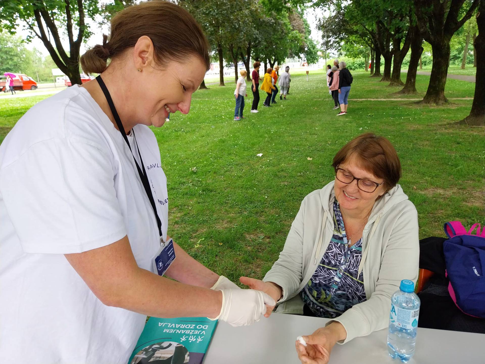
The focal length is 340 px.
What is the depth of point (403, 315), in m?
1.257
